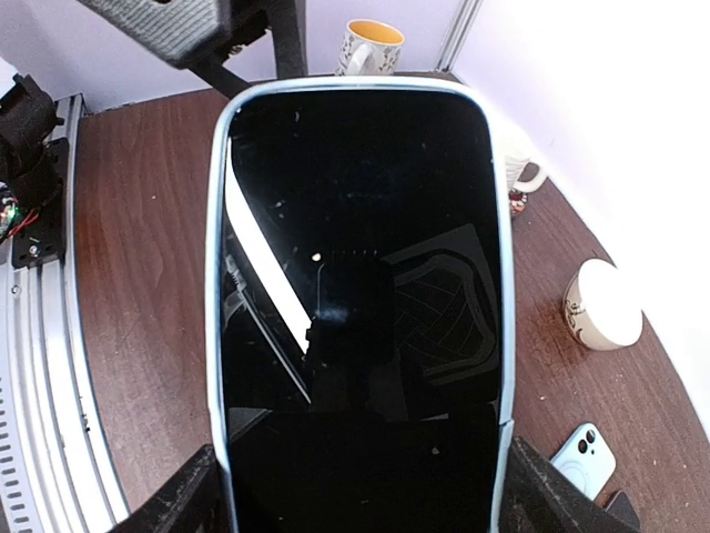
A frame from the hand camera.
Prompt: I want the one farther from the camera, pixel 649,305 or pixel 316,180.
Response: pixel 649,305

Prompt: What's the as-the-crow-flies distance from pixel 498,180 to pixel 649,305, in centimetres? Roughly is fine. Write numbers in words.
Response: sixty-one centimetres

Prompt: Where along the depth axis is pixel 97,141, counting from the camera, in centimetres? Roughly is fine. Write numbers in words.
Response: forty centimetres

